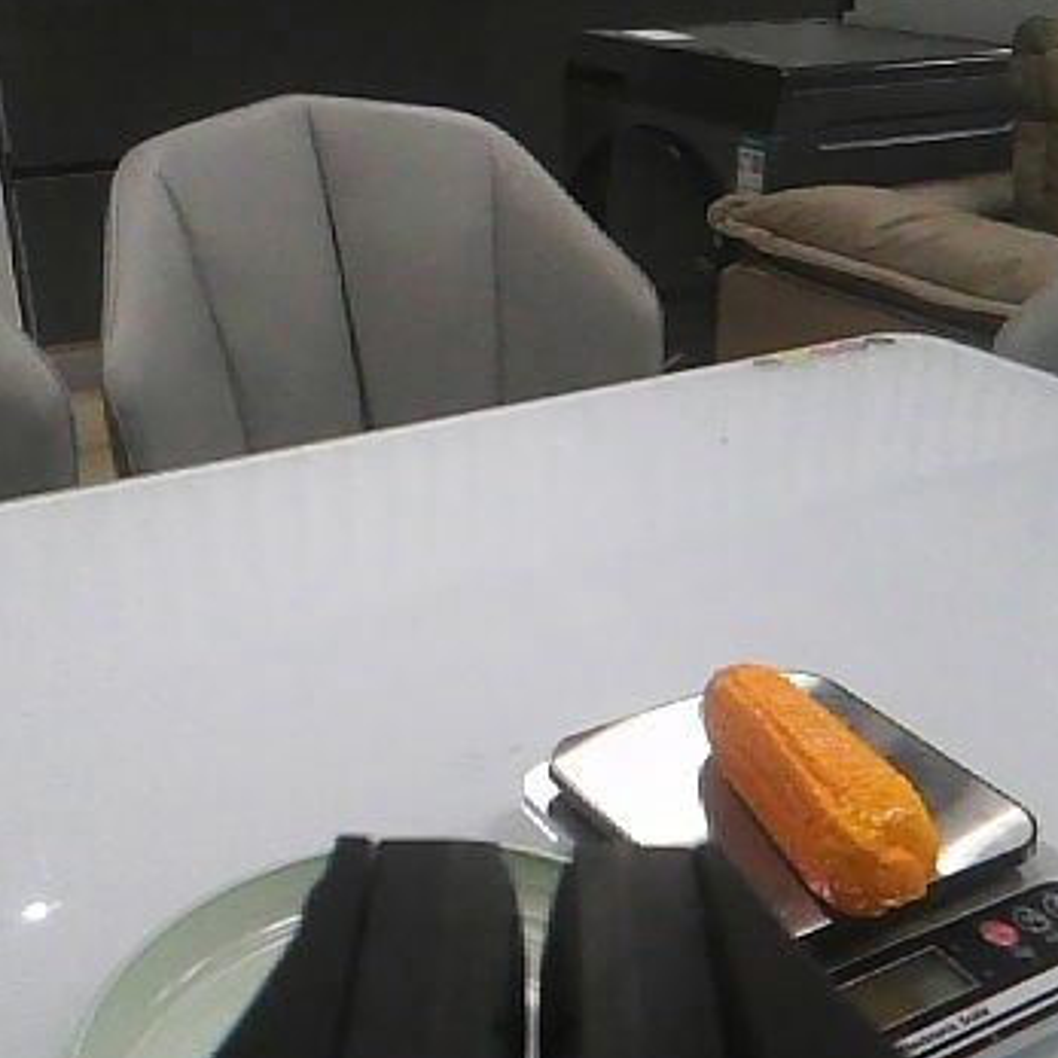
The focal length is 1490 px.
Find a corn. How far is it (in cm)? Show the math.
Position in the image: (833, 803)
Opposite edges: (764, 825), (871, 744)
Apparent size = √((871 − 764)² + (825 − 744)²) = 134 px
True size ≈ 4.5 cm
Depth = focal length × true size / apparent size = 1490 × 4.5 / 134 = 50.0 cm
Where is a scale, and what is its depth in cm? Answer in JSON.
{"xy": [1016, 946], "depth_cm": 49.5}
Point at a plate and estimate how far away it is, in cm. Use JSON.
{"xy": [178, 998], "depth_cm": 48.0}
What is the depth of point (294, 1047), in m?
0.087
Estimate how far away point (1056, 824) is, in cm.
60.0
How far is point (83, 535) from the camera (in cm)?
85.2
